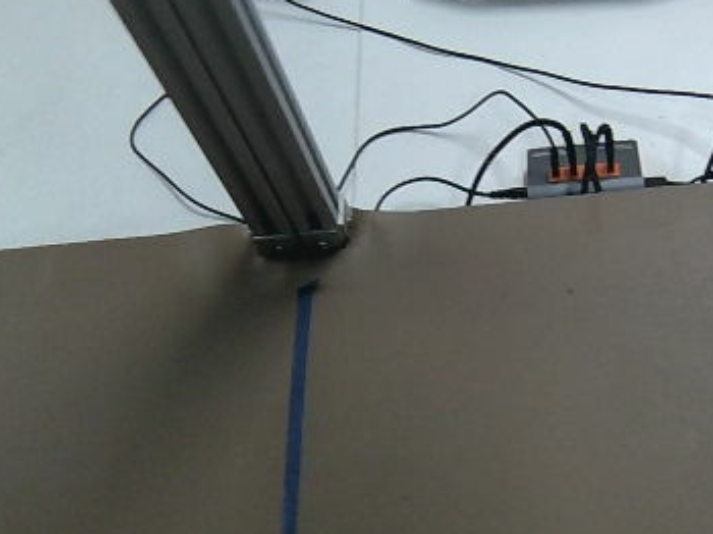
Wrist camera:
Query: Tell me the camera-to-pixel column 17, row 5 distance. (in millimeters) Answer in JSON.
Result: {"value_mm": 1071}
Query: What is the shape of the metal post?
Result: The metal post is long and straight, with grooves running along its length.
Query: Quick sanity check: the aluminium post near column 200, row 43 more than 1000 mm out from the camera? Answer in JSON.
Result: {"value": false}
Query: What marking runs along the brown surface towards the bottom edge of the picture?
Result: A blue stripe, which appears to be tape, runs along the brown surface.
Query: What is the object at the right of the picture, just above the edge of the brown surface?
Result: It is a small grey hub with orange ports and several black cables plugged into it.
